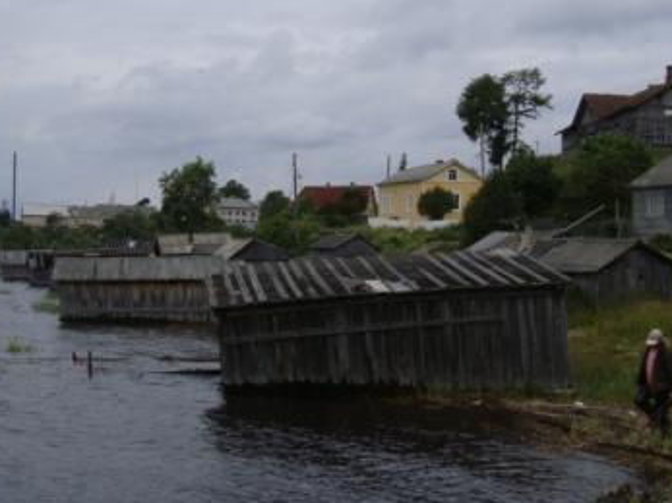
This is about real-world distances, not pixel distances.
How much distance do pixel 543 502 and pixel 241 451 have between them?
7.24 meters

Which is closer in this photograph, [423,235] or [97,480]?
[97,480]

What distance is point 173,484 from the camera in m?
19.3

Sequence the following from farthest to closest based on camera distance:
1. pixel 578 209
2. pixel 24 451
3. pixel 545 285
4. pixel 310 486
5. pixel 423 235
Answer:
pixel 423 235
pixel 578 209
pixel 545 285
pixel 24 451
pixel 310 486

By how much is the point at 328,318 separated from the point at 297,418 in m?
3.14

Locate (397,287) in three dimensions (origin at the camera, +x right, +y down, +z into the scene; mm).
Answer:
(1647, 953, 27576)

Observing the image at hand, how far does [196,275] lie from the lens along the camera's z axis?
59.3 m

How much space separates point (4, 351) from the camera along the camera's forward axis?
42.6m

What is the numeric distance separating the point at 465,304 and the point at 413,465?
313 inches

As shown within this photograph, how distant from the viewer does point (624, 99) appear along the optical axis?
78801 mm

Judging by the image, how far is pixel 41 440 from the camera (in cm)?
2408

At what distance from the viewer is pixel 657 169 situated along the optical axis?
53471 millimetres

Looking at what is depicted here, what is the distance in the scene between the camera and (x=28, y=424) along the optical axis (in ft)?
85.6

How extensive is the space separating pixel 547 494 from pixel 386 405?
942 centimetres

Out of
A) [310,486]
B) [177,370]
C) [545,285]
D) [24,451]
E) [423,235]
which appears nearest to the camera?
[310,486]

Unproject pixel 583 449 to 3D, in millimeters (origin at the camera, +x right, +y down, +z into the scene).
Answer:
(5058, 4052, 21043)

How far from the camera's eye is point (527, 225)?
56609 mm

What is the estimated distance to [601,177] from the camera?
59.7 metres

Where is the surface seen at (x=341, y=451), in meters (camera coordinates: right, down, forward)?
(0.12, 4.18, 21.67)

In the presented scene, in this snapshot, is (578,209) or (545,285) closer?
(545,285)

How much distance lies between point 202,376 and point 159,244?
4411 centimetres

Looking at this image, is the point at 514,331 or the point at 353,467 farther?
the point at 514,331

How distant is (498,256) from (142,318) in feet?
111
